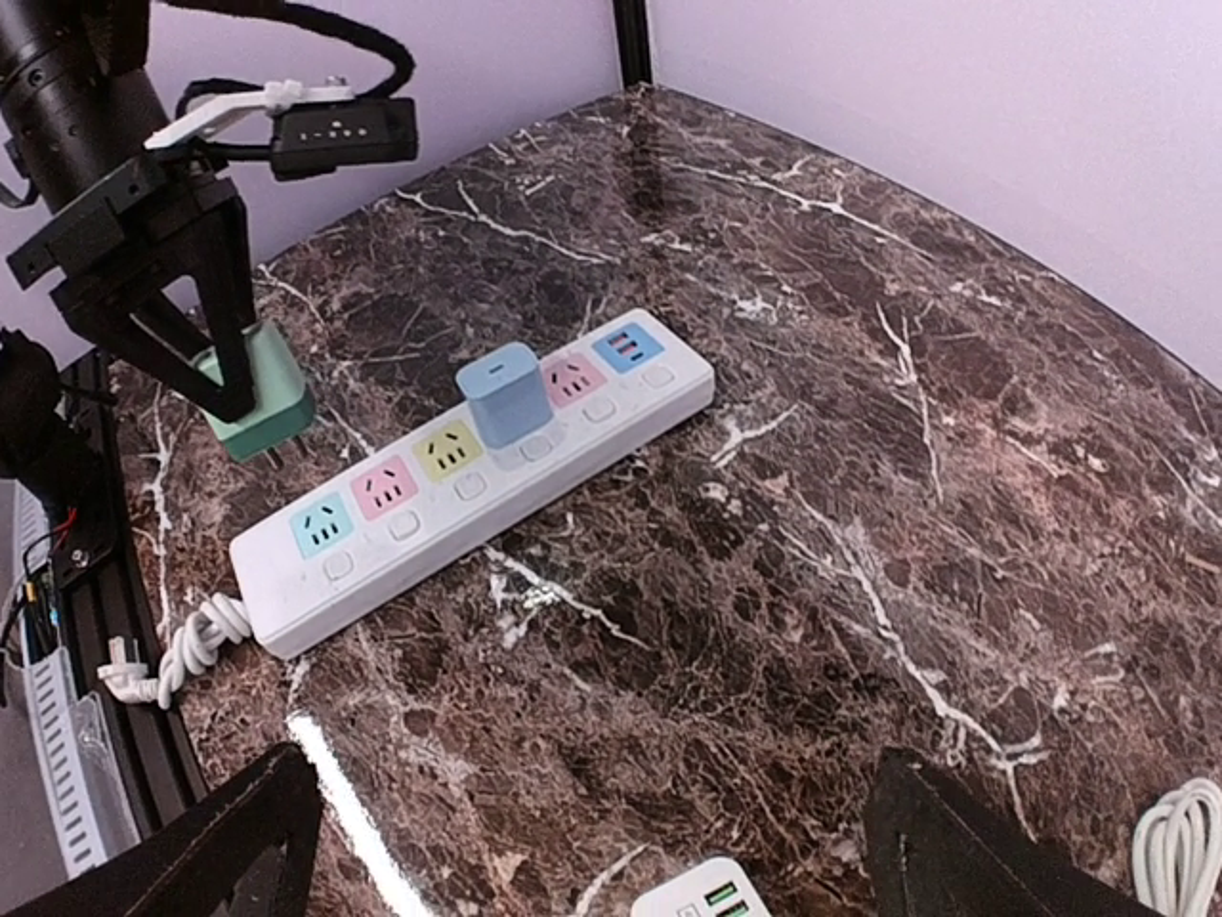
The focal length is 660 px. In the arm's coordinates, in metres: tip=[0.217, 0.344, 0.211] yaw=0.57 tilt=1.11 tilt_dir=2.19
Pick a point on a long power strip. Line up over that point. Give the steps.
Long power strip: pixel (440, 491)
Where the gripper would land: (645, 856)
Gap right in the picture ~ -0.103 m
Gap up in the picture ~ 0.185 m
Picture right, in the arm's axes = (cos(yaw), sin(yaw)) = (cos(0.57), sin(0.57)) = (0.842, 0.540)
Picture up, in the arm's axes = (-sin(yaw), cos(yaw)) = (-0.540, 0.842)
Move = gap right * picture right + gap up * picture up = -0.103 * (0.842, 0.540) + 0.185 * (-0.540, 0.842) = (-0.187, 0.100) m
Target = tip + move = (0.217, 0.344) + (-0.187, 0.100) = (0.030, 0.444) m
Distance to move = sqrt((-0.187)**2 + 0.100**2) = 0.212 m
Lined up already (within 0.02 m)? 0.212 >= 0.02, so no
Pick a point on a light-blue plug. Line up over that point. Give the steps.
Light-blue plug: pixel (503, 390)
Where the gripper would land: (645, 856)
Gap right in the picture ~ -0.060 m
Gap up in the picture ~ 0.217 m
Picture right, in the arm's axes = (cos(yaw), sin(yaw)) = (cos(0.57), sin(0.57)) = (0.842, 0.540)
Picture up, in the arm's axes = (-sin(yaw), cos(yaw)) = (-0.540, 0.842)
Move = gap right * picture right + gap up * picture up = -0.060 * (0.842, 0.540) + 0.217 * (-0.540, 0.842) = (-0.168, 0.150) m
Target = tip + move = (0.217, 0.344) + (-0.168, 0.150) = (0.049, 0.494) m
Distance to move = sqrt((-0.168)**2 + 0.150**2) = 0.225 m
Lined up already (within 0.02 m)? 0.225 >= 0.02, so no
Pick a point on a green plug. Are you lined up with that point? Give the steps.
Green plug: pixel (281, 415)
Where the gripper would land: (645, 856)
Gap right in the picture ~ -0.129 m
Gap up in the picture ~ 0.143 m
Picture right, in the arm's axes = (cos(yaw), sin(yaw)) = (cos(0.57), sin(0.57)) = (0.842, 0.540)
Picture up, in the arm's axes = (-sin(yaw), cos(yaw)) = (-0.540, 0.842)
Move = gap right * picture right + gap up * picture up = -0.129 * (0.842, 0.540) + 0.143 * (-0.540, 0.842) = (-0.186, 0.051) m
Target = tip + move = (0.217, 0.344) + (-0.186, 0.051) = (0.031, 0.395) m
Distance to move = sqrt((-0.186)**2 + 0.051**2) = 0.193 m
Lined up (within 0.02 m)? 0.193 >= 0.02, so no
